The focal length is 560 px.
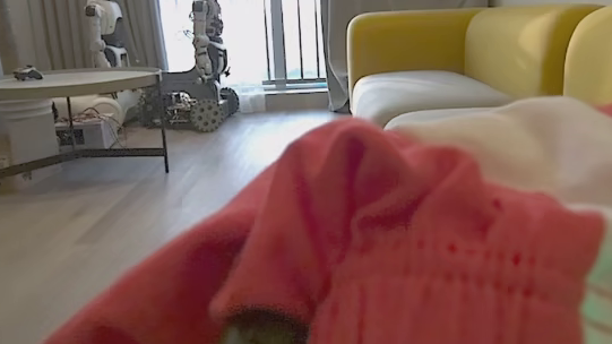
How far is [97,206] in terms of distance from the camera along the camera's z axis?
222.9cm

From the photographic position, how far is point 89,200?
2292 millimetres

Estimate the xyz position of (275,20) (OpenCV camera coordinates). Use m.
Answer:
(-0.223, -1.104, 4.014)

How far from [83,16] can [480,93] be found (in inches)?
109.83

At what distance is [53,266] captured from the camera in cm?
170.8

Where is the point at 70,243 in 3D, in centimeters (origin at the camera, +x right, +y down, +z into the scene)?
(-75.3, 22.5, 187.6)

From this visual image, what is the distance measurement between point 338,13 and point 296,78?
0.634 m

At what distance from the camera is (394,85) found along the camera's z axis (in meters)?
2.327

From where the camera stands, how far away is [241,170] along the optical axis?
2.570 meters

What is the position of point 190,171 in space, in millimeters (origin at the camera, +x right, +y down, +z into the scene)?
(-523, -7, 2601)

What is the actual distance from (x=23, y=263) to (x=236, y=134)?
67.21 inches

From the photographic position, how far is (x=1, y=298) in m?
1.548

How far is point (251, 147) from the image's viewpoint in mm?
2966

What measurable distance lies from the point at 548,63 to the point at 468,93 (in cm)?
30.3

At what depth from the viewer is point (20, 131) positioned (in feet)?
7.845

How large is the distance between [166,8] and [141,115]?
0.797 meters

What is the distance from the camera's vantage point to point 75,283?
159.3 cm

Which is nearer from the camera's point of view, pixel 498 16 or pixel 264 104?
pixel 498 16

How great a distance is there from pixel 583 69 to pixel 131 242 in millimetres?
1457
